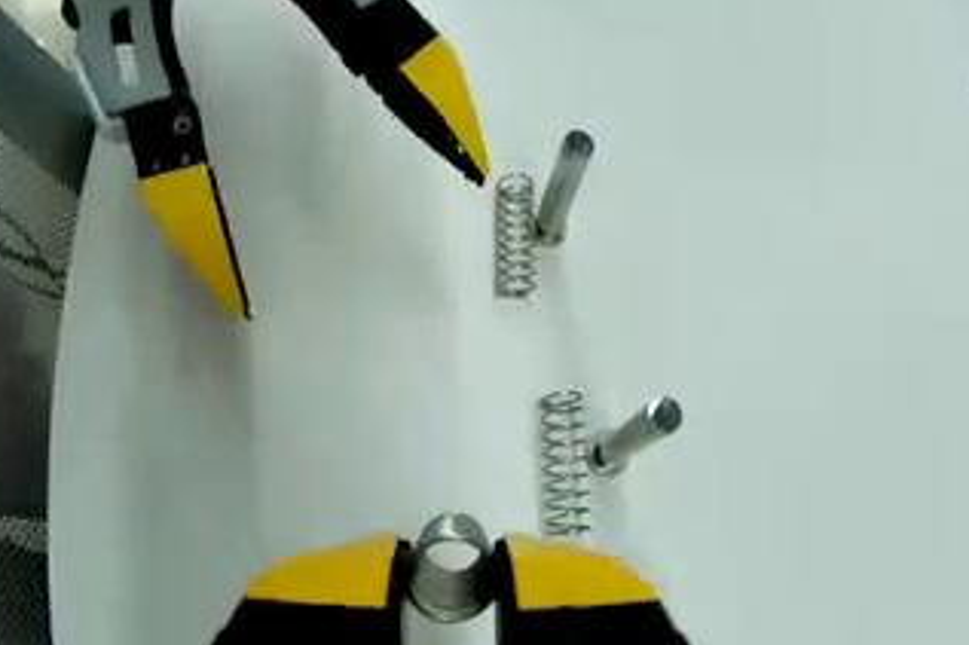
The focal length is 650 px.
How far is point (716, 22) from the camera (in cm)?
36.0
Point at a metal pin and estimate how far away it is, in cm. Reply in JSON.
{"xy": [576, 151], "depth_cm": 22.0}
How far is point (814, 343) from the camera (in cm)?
25.2
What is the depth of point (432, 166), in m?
0.284
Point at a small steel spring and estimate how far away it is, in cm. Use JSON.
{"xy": [515, 252], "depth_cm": 25.9}
